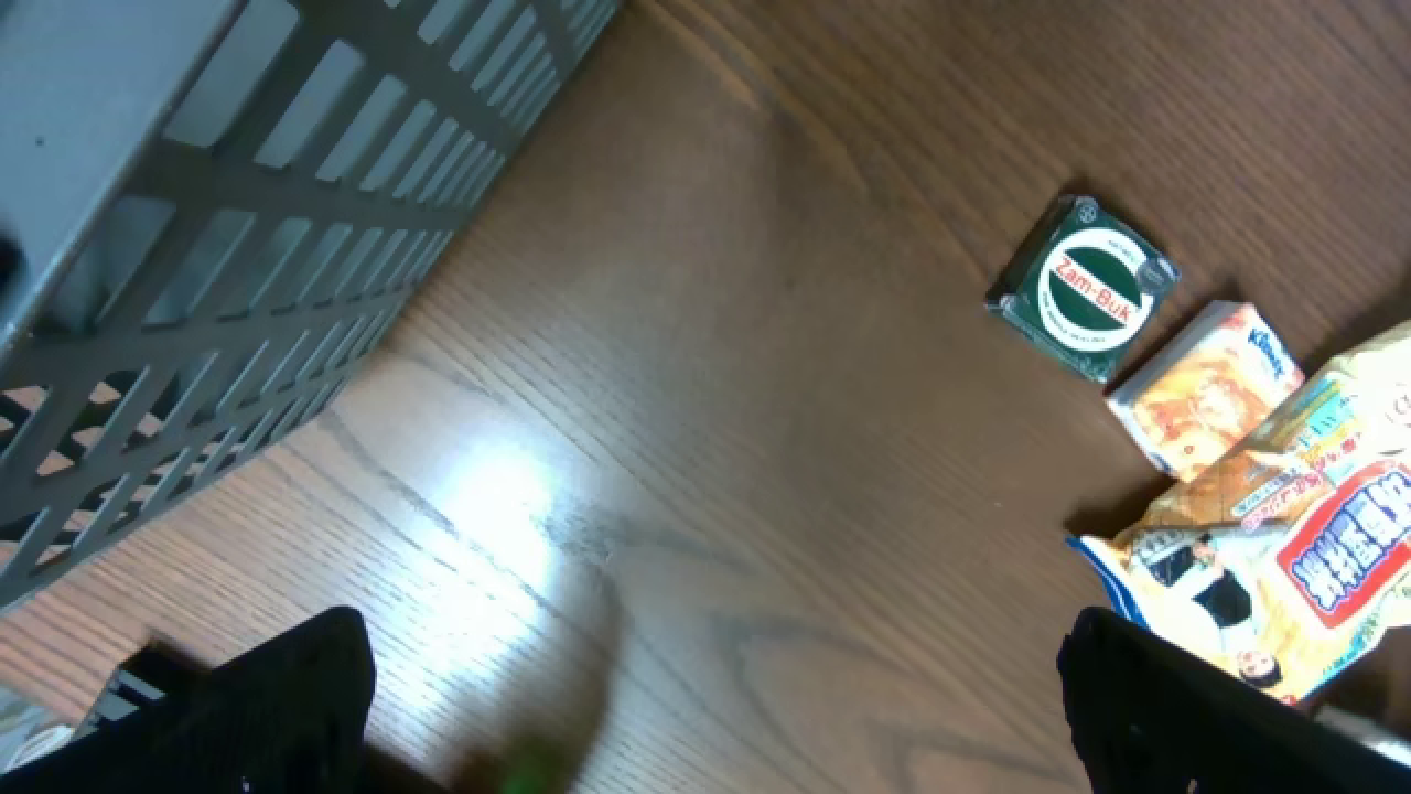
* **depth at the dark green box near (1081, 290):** 32.7 cm.
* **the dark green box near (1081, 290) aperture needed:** 6.6 cm.
